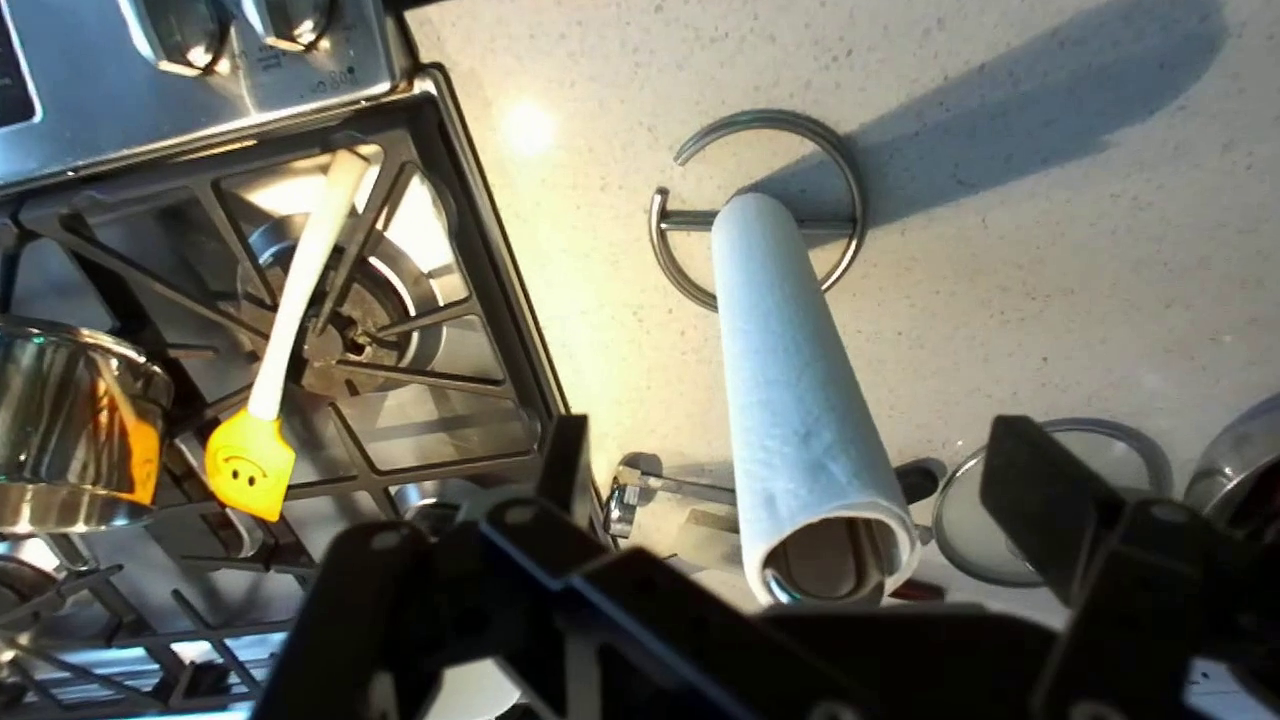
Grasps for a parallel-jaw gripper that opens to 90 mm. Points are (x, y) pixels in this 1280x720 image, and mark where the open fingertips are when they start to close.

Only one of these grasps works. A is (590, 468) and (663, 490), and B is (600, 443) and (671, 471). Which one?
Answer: A

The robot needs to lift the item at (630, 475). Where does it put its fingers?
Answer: [[599, 480], [650, 490]]

